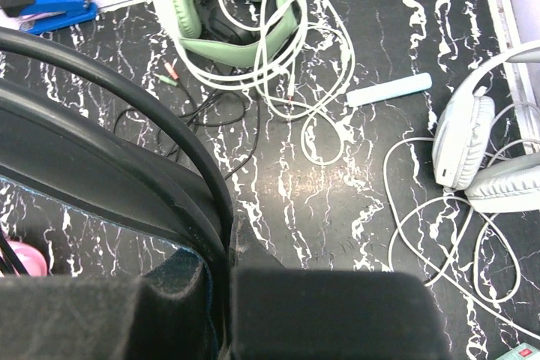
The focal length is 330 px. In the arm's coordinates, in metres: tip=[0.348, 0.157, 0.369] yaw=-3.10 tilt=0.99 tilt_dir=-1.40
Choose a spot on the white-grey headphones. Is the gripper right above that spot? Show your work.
White-grey headphones: at (513, 187)
Spot straight below the gripper: (226, 221)
Error right in the image: about 0.277 m
Error up in the image: about 0.035 m
Image right, in the arm's axes = (cos(yaw), sin(yaw)) = (cos(-3.10), sin(-3.10)) = (-0.999, -0.042)
Image up, in the arm's axes = (-sin(yaw), cos(yaw)) = (0.042, -0.999)
Move = error right * image right + error up * image up = 0.277 * (-0.999, -0.042) + 0.035 * (0.042, -0.999) = (-0.275, -0.047) m
Goal = tip + move = (0.348, 0.157) + (-0.275, -0.047) = (0.073, 0.110) m
Length of the move = sqrt((-0.275)^2 + (-0.047)^2) = 0.279 m
Lined up (within 0.02 m)? 0.279 >= 0.02, so no
